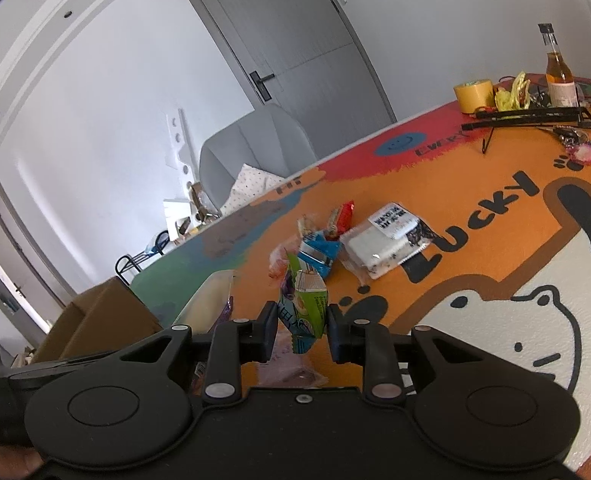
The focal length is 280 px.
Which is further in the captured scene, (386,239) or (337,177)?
(337,177)

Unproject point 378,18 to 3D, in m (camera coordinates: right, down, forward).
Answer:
(0.445, -1.226, 1.160)

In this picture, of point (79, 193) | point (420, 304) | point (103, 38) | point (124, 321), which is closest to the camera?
point (420, 304)

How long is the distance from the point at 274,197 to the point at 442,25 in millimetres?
1000

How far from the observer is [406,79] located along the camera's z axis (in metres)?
1.351

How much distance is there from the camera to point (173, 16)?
1.396 metres

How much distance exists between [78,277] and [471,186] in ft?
10.256

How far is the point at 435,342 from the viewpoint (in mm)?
80

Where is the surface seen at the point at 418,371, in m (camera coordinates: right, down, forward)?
(0.037, 0.040, 0.074)

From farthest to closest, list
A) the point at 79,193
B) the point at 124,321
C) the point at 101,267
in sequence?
the point at 101,267, the point at 79,193, the point at 124,321

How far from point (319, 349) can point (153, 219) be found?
223.3 centimetres

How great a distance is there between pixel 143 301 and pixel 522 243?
0.549m

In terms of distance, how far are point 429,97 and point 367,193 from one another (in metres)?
1.274

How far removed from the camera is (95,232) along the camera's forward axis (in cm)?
207.8

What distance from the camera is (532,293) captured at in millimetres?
134

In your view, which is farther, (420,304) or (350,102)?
(350,102)

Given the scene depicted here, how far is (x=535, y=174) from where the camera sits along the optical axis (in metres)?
0.209

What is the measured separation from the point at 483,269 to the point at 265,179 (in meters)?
0.992

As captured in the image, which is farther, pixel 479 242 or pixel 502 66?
pixel 502 66

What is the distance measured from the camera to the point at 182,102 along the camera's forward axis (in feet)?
5.628

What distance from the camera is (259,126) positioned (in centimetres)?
110.0

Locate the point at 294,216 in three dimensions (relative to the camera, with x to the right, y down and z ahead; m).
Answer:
(-0.001, -0.035, 0.414)

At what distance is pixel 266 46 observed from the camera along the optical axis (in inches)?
62.58
